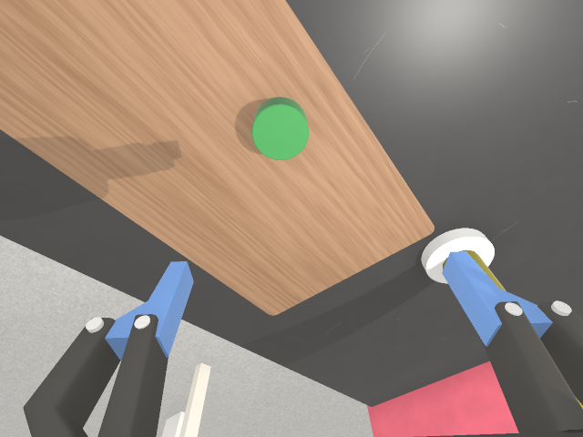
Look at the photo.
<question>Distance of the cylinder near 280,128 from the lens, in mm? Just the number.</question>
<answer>276</answer>
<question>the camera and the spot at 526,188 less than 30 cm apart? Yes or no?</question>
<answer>No</answer>
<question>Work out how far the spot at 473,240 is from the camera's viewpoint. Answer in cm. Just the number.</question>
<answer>37.5</answer>
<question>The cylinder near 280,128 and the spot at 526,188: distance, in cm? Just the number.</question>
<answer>30.9</answer>
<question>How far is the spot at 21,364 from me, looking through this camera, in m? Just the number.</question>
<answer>2.053</answer>
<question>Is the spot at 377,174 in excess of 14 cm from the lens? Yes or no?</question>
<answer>Yes</answer>
